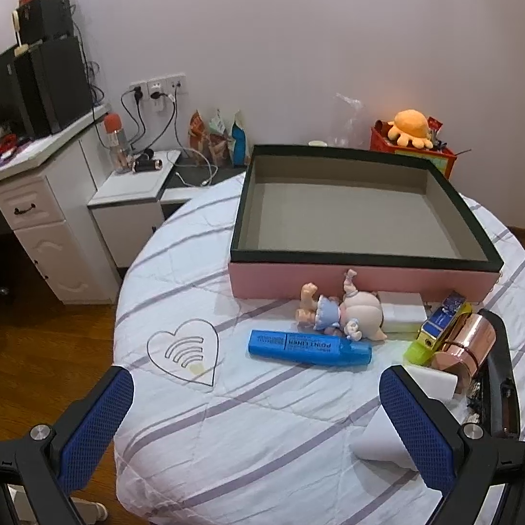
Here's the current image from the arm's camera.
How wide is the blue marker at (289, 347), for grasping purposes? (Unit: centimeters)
2.5 cm
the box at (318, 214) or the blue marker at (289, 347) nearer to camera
The blue marker
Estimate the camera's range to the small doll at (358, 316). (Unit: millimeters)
238 mm
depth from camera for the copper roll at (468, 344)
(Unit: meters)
0.194 m
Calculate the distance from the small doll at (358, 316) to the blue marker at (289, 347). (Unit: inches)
2.5 in
